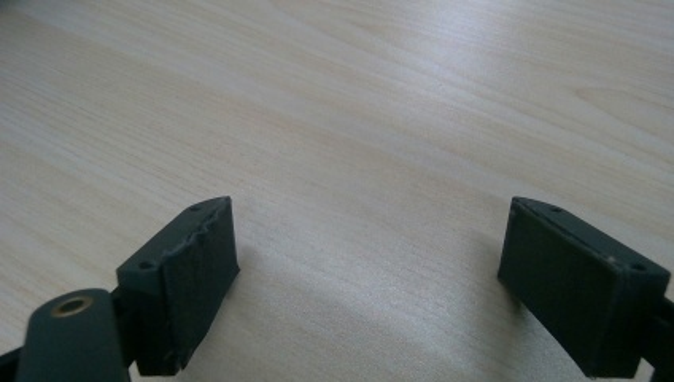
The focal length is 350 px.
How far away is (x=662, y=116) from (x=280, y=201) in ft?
0.50

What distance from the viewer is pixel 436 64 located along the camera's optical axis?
0.485ft

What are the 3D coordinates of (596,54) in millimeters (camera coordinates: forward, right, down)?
(152, 115, -60)

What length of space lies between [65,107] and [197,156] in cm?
6.1

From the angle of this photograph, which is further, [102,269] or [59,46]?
[59,46]

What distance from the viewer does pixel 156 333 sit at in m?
0.06

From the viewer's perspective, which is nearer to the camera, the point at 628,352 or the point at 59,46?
the point at 628,352

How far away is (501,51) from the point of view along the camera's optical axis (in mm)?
152

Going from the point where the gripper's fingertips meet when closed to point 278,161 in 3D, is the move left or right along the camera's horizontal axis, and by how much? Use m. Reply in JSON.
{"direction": "left", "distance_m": 0.029}

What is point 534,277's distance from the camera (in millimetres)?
77

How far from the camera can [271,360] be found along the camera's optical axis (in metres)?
0.09

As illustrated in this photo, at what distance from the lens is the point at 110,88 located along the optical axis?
14.1 centimetres

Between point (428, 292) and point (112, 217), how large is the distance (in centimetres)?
10.5

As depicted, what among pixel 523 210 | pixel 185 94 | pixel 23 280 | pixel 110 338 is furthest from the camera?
pixel 185 94

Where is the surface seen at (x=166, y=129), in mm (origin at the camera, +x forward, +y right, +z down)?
(131, -65, -23)

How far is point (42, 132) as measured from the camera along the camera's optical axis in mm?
130

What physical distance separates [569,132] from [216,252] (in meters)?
0.13

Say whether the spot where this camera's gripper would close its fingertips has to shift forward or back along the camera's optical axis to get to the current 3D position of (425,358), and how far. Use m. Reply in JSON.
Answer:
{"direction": "back", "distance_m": 0.018}

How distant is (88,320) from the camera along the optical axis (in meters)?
0.05

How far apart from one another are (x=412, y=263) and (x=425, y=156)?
0.04m

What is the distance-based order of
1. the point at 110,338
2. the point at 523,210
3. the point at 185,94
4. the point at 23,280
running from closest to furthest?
the point at 110,338
the point at 523,210
the point at 23,280
the point at 185,94

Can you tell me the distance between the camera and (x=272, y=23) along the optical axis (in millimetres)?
160

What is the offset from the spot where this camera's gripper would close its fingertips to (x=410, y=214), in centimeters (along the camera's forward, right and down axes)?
(0.3, 1.6, 0.1)

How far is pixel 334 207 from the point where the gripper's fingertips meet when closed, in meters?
0.01

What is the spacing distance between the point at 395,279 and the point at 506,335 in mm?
34

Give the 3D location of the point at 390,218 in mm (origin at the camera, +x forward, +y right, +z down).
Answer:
(114, 18, 9)

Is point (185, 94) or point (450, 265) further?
point (185, 94)
